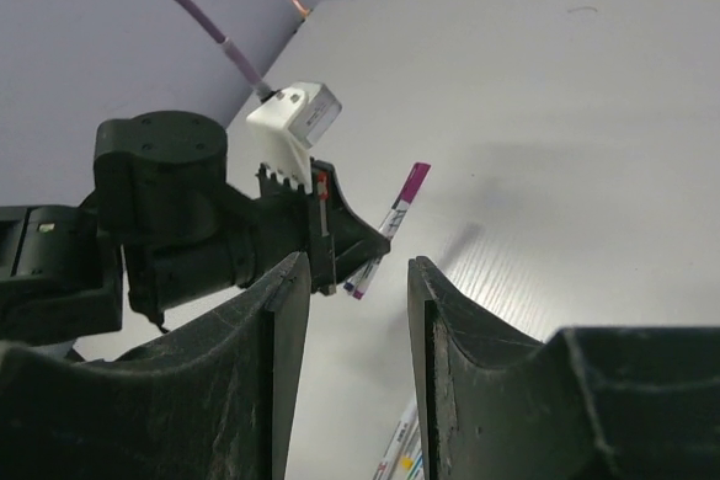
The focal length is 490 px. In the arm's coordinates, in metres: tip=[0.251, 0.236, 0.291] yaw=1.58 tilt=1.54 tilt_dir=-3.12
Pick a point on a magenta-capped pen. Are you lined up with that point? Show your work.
Magenta-capped pen: pixel (408, 188)
Going straight down, the gripper lands at: (554, 440)
Error right in the image ≈ -0.094 m
Error up in the image ≈ 0.253 m
Image right, in the arm's axes = (cos(yaw), sin(yaw)) = (cos(1.58), sin(1.58)) = (-0.009, 1.000)
Image up, in the arm's axes = (-sin(yaw), cos(yaw)) = (-1.000, -0.009)
Move = error right × image right + error up × image up = -0.094 × (-0.009, 1.000) + 0.253 × (-1.000, -0.009) = (-0.252, -0.096) m
Target = tip + move = (0.251, 0.236) + (-0.252, -0.096) = (-0.001, 0.140) m
Length of the move = √((-0.252)² + (-0.096)²) = 0.270 m
Lined up (within 0.02 m)? 0.270 ≥ 0.02, so no
